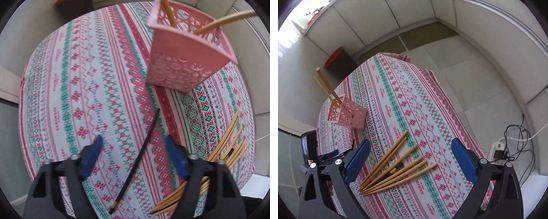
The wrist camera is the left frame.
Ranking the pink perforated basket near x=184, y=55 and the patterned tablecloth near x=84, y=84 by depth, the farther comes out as the patterned tablecloth.
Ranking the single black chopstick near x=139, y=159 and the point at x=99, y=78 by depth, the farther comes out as the point at x=99, y=78.
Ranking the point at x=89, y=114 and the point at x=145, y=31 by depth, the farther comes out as the point at x=145, y=31.
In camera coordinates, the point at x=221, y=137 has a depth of 13.6 cm.
